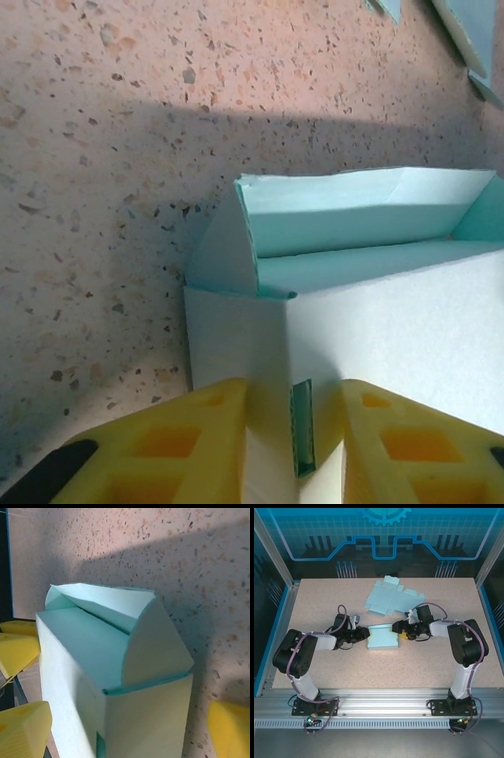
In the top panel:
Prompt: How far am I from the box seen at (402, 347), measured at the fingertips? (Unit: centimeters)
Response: 3.4 centimetres in a straight line.

